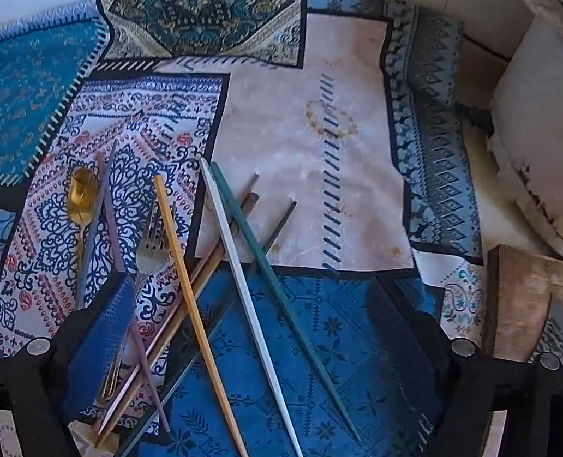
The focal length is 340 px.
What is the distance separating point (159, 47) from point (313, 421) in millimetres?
404

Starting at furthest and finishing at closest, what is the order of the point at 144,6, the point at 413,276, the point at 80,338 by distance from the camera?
the point at 144,6
the point at 413,276
the point at 80,338

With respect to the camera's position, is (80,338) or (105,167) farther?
(105,167)

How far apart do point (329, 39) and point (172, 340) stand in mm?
334

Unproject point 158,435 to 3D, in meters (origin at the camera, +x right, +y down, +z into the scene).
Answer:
(-0.079, 0.145, 0.189)

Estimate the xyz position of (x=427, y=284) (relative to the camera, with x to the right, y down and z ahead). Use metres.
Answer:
(0.116, 0.047, 0.249)

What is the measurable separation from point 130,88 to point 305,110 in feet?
0.60

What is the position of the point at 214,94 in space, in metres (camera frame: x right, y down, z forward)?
(-0.065, -0.131, 0.308)

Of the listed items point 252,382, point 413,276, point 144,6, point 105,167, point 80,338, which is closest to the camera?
point 80,338

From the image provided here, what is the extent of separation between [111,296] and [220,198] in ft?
0.53

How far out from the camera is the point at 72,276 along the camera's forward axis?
0.742 ft

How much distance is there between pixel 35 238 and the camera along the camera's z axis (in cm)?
23.5

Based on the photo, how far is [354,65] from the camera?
33.7cm

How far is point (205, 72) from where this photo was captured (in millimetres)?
314

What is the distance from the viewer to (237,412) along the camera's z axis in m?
0.20

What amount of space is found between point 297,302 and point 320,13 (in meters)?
0.29

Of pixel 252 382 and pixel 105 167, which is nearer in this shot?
pixel 252 382

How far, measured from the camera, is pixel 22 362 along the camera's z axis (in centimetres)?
6.0

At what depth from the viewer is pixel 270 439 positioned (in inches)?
7.69

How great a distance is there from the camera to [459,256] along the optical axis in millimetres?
247

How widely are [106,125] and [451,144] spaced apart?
1.141 feet

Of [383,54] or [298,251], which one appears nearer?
[298,251]

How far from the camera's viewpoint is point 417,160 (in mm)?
294
